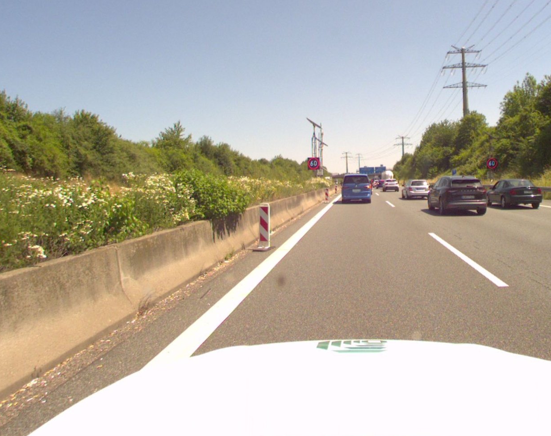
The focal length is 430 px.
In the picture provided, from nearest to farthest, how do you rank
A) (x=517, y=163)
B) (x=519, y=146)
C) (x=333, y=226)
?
1. (x=333, y=226)
2. (x=517, y=163)
3. (x=519, y=146)

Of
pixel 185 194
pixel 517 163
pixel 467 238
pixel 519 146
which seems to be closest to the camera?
pixel 185 194

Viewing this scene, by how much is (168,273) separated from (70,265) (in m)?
2.02

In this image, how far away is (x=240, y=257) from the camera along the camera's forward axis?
29.1 feet

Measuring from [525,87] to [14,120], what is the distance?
6114 centimetres

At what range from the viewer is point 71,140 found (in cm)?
4554

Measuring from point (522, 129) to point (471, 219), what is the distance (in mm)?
36986

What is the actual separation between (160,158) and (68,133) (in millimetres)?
18870

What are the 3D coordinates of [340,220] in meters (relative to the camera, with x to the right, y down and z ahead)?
(2.51, 0.07, 16.12)

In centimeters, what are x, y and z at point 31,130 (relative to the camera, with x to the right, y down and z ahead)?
(-2073, -772, 4119)

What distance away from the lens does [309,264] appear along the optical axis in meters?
7.94

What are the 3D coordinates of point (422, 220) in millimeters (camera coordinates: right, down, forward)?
(5297, 90, 14890)

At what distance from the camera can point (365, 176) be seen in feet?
86.7

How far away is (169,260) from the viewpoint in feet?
21.8

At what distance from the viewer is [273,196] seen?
15.9 meters

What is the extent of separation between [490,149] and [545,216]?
43.4 meters

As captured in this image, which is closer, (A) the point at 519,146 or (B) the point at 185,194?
(B) the point at 185,194

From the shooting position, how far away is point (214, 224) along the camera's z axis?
8.74m

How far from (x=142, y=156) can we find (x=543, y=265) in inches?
2234

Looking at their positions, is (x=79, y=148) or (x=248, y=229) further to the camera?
(x=79, y=148)

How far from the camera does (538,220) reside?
527 inches

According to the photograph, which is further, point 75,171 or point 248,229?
point 75,171

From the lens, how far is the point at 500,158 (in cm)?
4743
